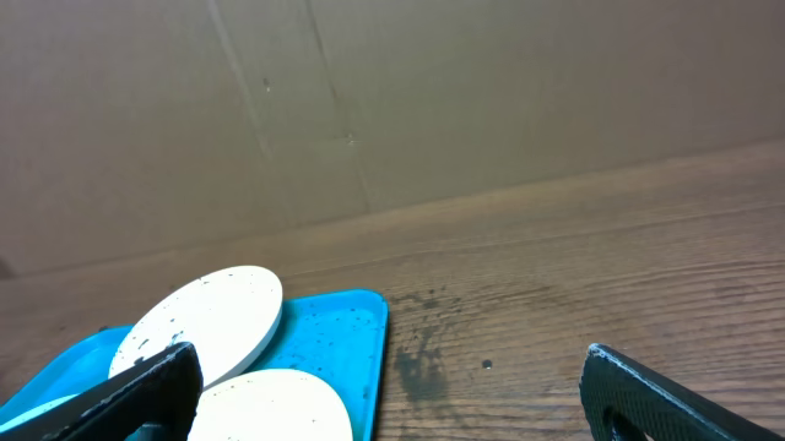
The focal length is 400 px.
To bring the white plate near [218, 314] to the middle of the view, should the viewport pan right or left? left
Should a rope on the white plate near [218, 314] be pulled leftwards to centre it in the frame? no
